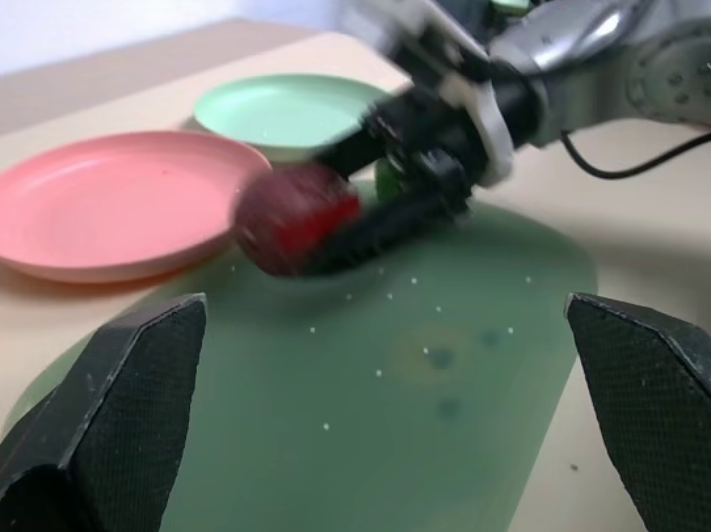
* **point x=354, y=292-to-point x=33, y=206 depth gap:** 2.5 inches
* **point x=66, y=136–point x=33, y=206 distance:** 6.0 inches
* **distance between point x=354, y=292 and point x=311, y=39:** 25.0 inches
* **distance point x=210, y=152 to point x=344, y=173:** 6.4 inches
